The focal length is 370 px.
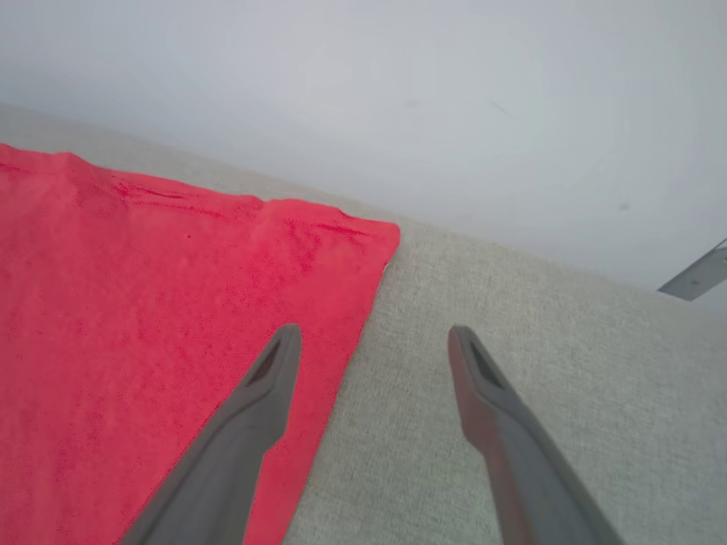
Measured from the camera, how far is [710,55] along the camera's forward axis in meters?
0.230

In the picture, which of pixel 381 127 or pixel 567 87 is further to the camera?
pixel 381 127

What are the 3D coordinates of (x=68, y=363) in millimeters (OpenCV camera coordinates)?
(-161, 50, 203)

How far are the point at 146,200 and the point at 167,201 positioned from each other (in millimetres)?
15

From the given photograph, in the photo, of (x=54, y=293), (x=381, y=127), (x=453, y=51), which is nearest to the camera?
(x=54, y=293)

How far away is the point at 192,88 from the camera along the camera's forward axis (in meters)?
0.403

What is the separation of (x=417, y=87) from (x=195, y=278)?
0.237 m

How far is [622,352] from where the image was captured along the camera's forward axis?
0.232 metres

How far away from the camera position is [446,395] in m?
0.206

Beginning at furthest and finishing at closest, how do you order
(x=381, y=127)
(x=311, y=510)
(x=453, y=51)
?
(x=381, y=127) → (x=453, y=51) → (x=311, y=510)

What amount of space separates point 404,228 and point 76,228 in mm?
228

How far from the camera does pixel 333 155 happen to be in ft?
1.357

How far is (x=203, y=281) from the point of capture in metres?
0.237

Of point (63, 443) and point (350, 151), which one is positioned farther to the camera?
point (350, 151)

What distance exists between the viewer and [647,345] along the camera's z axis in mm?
237

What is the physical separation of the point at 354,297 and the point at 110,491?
15.3 centimetres

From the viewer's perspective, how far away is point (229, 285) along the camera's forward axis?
0.235 metres

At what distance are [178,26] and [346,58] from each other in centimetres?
16.8

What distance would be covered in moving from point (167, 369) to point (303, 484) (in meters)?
0.095

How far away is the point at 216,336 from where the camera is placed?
8.45 inches

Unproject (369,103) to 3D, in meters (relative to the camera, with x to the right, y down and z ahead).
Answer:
(0.006, -0.158, 0.347)

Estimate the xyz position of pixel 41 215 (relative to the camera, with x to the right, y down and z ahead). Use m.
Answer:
(-0.226, -0.040, 0.259)

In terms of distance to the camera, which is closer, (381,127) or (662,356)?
(662,356)
